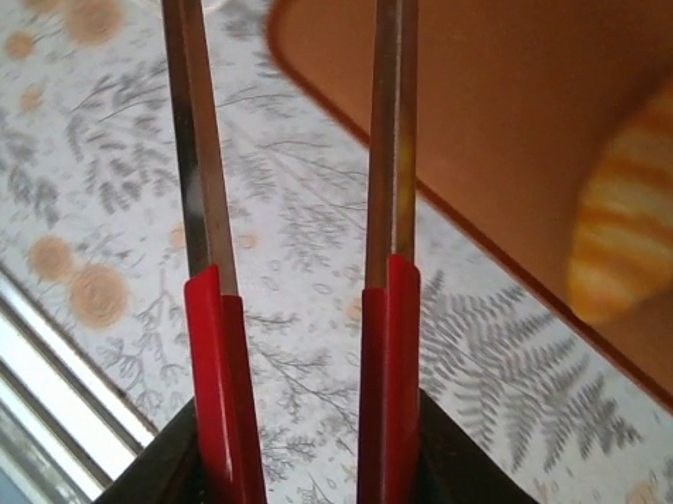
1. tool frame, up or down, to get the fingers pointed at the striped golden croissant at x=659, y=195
It's down.
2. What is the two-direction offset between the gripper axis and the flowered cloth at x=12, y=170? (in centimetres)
It's 18.9 centimetres left and 5.4 centimetres down.
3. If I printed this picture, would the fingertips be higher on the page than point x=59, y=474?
Yes.
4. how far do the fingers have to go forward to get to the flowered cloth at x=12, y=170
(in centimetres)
About 26.5 centimetres, forward only.
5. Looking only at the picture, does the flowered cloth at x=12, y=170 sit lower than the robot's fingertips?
No.
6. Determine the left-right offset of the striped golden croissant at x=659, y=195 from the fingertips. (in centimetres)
From here, 16.6 centimetres right.
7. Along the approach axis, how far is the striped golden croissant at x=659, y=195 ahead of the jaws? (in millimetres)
163 millimetres more.
